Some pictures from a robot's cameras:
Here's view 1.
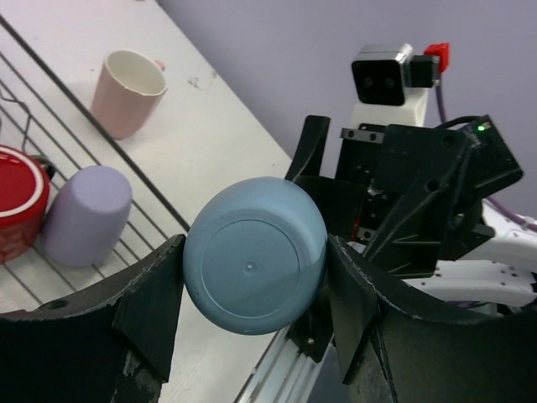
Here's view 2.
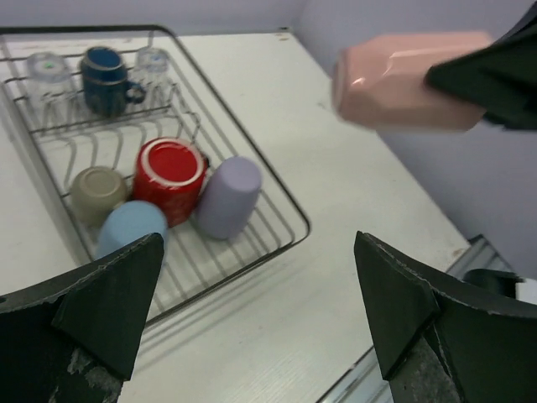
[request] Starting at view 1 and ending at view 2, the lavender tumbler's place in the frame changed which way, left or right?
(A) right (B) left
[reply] A
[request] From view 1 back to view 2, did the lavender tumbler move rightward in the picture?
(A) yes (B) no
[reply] A
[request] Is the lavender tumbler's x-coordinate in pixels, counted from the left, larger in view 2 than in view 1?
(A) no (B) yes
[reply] B
